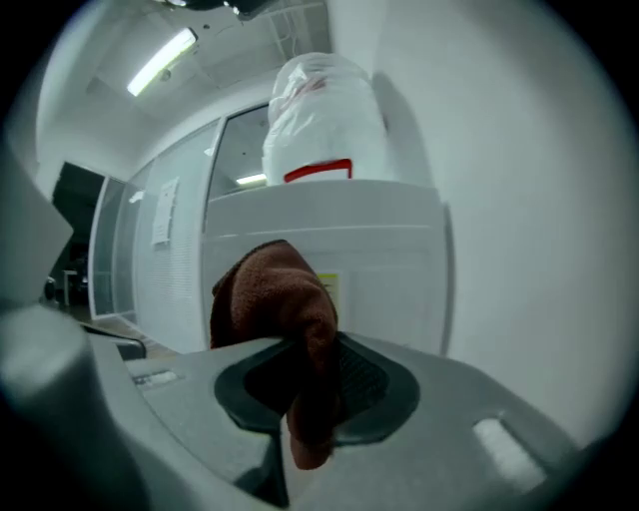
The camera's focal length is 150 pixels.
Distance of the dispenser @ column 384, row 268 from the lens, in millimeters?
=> Looks like 133 millimeters.
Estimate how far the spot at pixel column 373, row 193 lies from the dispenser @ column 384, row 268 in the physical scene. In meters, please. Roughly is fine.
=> Around 0.07 meters, point to point.
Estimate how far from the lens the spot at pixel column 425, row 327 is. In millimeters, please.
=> I'd estimate 129 millimeters.
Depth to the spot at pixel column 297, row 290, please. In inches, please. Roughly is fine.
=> I'd say 4 inches.
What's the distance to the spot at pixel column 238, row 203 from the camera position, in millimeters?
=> It's 140 millimeters away.
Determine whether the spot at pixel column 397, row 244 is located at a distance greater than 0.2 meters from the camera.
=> no
